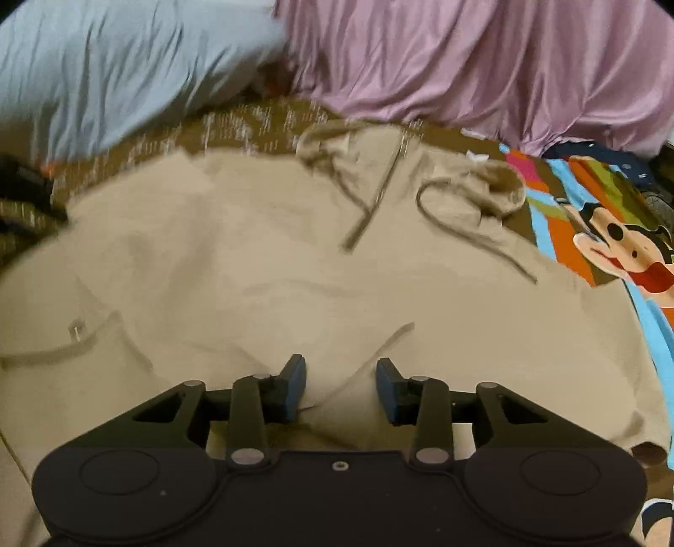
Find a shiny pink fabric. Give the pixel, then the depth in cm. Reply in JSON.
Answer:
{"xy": [484, 63], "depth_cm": 76.0}

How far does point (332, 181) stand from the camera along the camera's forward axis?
36.2cm

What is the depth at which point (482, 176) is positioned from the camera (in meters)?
0.40

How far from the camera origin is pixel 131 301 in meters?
0.20

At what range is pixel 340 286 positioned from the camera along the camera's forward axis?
0.24 m

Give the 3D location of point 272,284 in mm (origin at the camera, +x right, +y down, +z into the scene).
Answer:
(-51, -4, 229)

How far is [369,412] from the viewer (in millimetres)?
161

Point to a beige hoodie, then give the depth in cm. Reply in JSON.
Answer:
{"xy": [269, 269], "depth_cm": 24.1}

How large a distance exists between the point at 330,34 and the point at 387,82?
0.34 meters

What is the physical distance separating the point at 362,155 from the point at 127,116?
51.6cm

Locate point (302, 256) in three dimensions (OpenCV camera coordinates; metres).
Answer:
(-0.033, -0.028, 0.260)

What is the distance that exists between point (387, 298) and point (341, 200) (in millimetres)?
152

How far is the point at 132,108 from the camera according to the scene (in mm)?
464

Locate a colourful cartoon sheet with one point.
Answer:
(623,236)

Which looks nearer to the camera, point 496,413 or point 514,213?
point 496,413

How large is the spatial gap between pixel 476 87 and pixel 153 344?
1.13 meters

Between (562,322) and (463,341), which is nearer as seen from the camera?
(463,341)

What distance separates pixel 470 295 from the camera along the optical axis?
0.25 meters

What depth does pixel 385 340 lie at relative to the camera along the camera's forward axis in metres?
0.20

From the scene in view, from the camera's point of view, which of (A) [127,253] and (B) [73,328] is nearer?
(B) [73,328]
